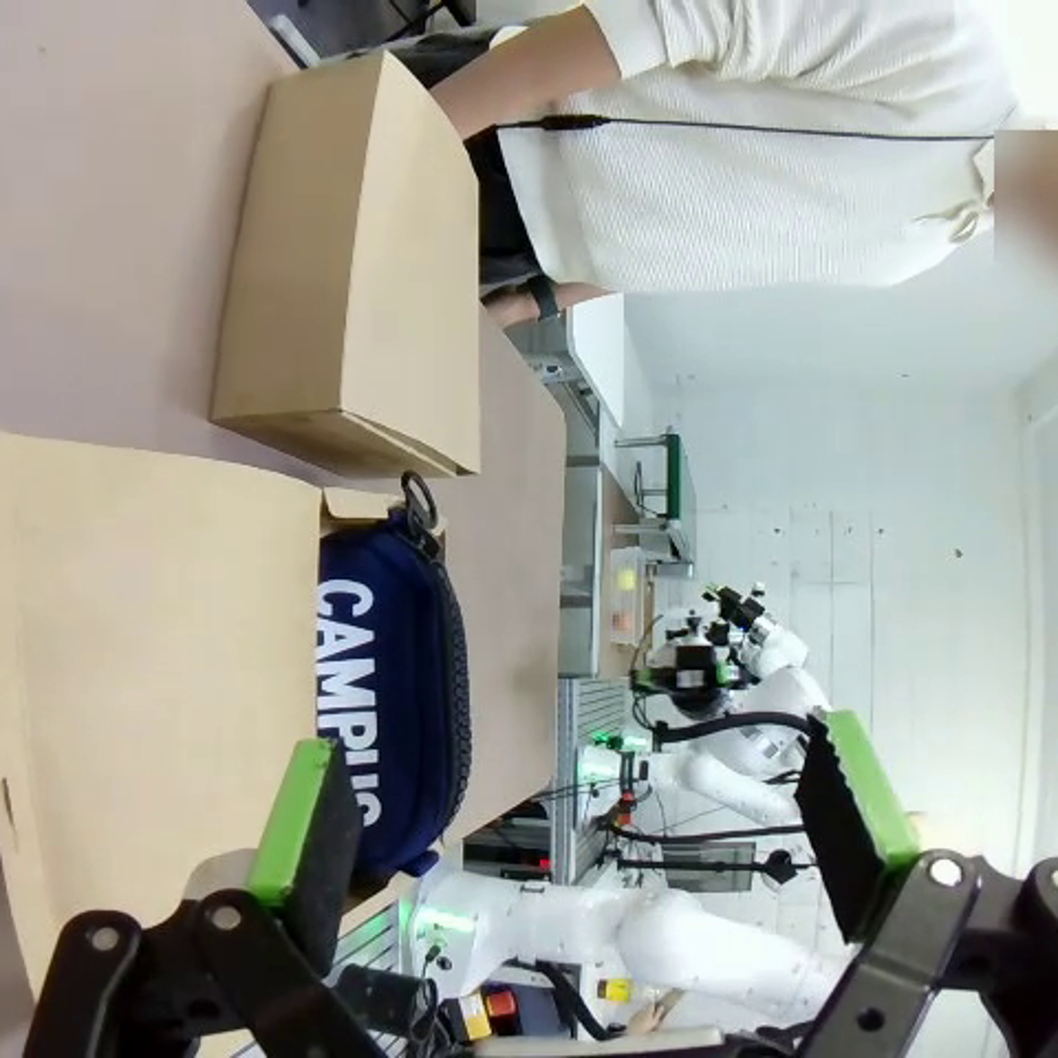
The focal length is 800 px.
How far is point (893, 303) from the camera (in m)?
2.87
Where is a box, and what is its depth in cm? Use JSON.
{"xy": [347, 362], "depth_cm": 40.1}
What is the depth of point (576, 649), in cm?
250.2
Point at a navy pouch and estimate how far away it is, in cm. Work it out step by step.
Location: (391, 640)
Edge pixels: (384, 522), (401, 870)
Apparent size = sqrt((401 - 384)**2 + (870 - 522)**2) = 348 px
Real size ~ 21.4 cm
Distance = focal length * real size / apparent size = 800 * 21.4 / 348 = 49.2 cm
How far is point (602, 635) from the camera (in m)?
2.22
